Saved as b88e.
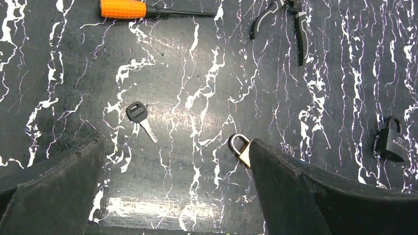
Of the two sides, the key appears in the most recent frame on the left.
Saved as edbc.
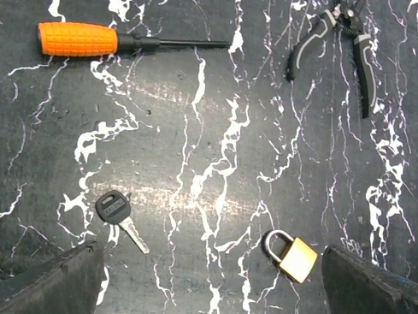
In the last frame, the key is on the left.
